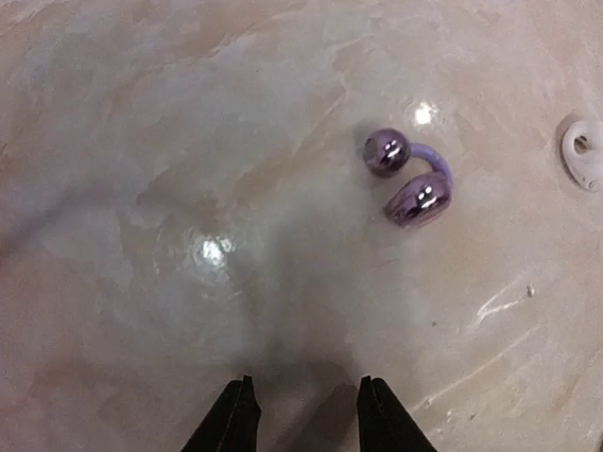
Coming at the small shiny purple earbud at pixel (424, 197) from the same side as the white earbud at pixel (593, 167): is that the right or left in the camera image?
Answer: Right.
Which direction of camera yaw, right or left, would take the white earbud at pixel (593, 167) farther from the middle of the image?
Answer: Left.
